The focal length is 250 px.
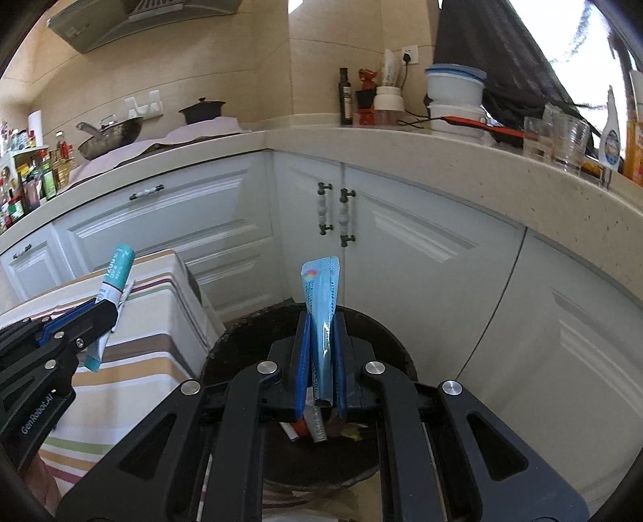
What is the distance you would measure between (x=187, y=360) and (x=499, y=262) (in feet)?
1.303

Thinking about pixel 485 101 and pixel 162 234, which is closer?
pixel 485 101

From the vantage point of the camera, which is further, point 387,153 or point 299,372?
point 387,153

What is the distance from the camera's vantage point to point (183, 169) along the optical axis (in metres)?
0.626

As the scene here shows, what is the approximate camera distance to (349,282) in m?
0.564

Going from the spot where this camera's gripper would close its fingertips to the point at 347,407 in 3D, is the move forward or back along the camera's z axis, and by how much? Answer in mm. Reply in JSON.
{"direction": "back", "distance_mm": 66}

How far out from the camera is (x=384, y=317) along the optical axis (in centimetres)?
47.6

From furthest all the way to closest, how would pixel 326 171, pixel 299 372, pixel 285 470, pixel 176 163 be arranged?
pixel 176 163
pixel 326 171
pixel 285 470
pixel 299 372

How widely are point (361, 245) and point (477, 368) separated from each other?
12.16 inches

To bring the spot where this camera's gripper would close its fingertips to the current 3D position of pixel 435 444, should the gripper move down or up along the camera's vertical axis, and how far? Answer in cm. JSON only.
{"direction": "down", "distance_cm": 1.9}

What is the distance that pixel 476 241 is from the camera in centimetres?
25.6

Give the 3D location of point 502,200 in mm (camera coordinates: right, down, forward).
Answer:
(168, -55, 184)

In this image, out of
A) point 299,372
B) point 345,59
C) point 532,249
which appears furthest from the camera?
point 345,59

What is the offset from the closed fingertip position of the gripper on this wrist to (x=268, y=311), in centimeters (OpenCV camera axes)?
(-8.3, 4.3, 23.4)

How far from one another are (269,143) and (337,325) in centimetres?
72.8

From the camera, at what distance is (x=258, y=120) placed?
1115 mm

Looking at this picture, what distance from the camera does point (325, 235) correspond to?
1.959 feet

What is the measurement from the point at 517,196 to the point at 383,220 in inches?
9.60

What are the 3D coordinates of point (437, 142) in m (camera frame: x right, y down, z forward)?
(0.123, -0.125, 0.224)

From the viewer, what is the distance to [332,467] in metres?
0.275

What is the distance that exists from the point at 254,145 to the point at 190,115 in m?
0.385

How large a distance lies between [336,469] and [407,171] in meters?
0.433

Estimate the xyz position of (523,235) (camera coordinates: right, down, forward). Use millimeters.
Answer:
(210, -24, 197)

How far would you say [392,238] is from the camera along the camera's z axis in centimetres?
39.5

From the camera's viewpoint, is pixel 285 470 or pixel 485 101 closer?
pixel 285 470

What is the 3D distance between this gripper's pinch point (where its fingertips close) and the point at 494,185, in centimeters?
20.0

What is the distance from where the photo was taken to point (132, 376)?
0.180 meters
